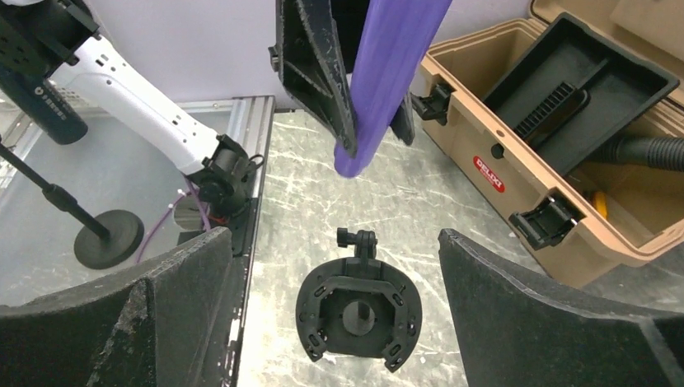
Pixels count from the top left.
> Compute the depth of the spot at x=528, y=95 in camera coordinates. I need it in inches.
Somewhere near 24.5 inches.
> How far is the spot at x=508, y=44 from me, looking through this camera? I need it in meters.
The camera is 0.682 meters from the spot at x=508, y=44.
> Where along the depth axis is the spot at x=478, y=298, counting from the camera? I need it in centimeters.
The camera is 10.4 centimeters from the spot at x=478, y=298.
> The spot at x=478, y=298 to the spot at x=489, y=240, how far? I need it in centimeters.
About 53.2 centimeters, straight-line.
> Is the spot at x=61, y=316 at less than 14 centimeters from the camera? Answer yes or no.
Yes.
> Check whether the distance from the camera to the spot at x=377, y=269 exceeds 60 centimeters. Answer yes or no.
No.
